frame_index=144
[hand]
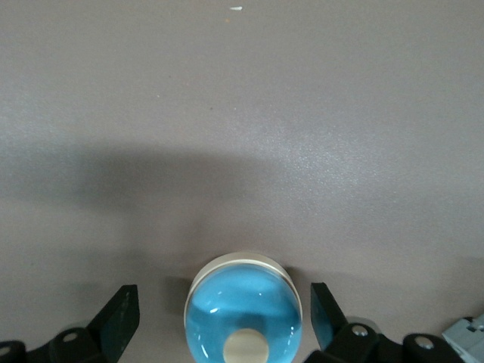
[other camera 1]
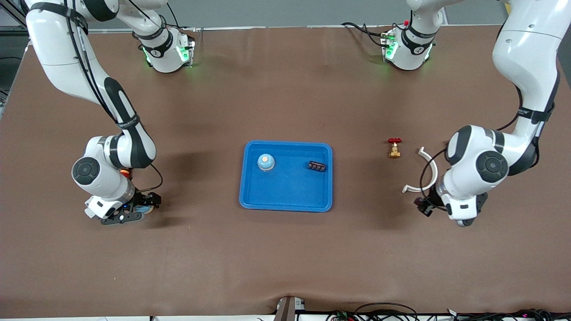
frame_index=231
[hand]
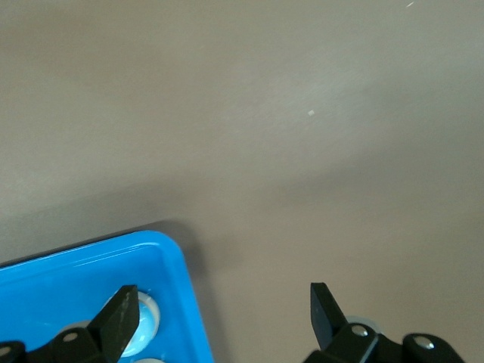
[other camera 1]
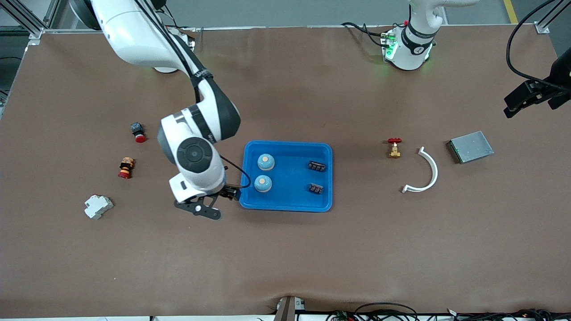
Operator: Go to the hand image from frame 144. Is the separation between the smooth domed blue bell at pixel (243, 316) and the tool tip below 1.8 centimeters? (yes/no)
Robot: no
